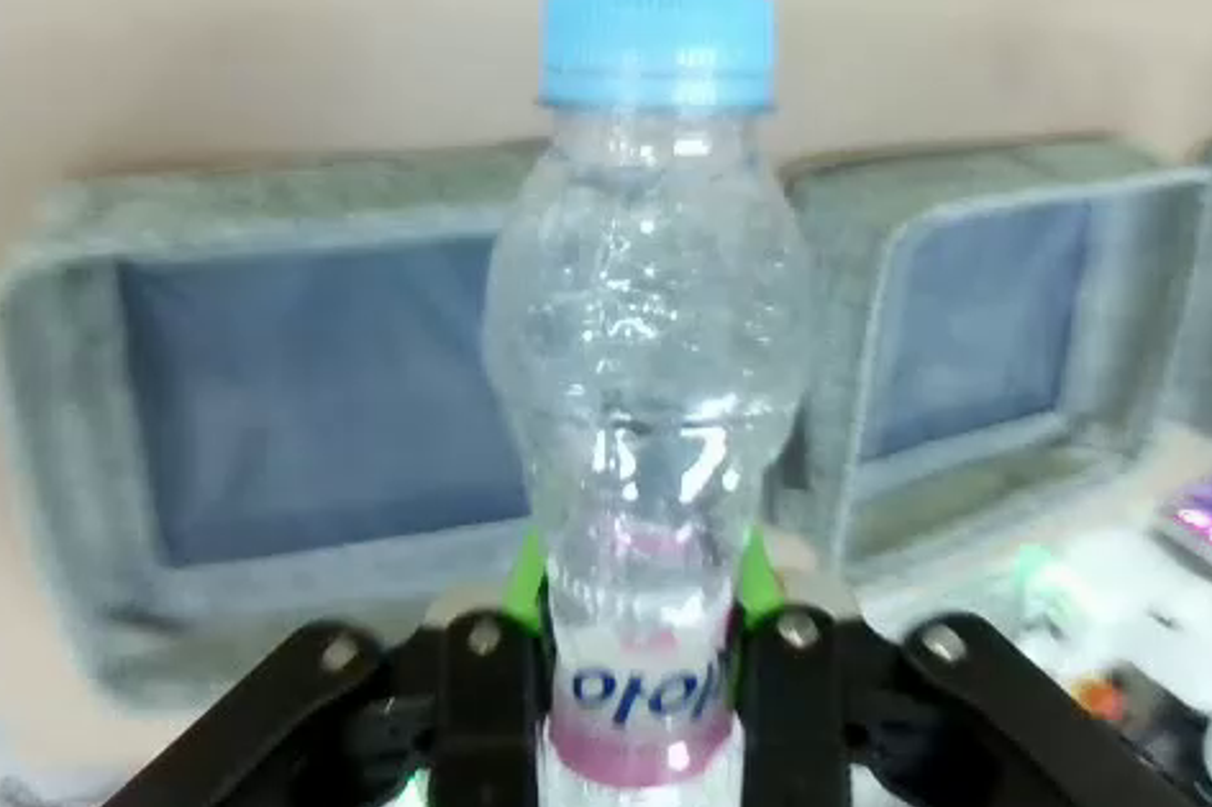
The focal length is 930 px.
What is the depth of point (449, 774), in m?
0.084
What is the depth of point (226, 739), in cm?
8.8
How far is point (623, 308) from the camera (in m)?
0.107
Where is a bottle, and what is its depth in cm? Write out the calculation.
Pixel: (644, 326)
Opposite edges: (506, 411), (795, 411)
Apparent size = 795 - 506 = 289 px
Actual size ≈ 3.6 cm
Depth = focal length · actual size / apparent size = 930 · 3.6 / 289 = 11.6 cm
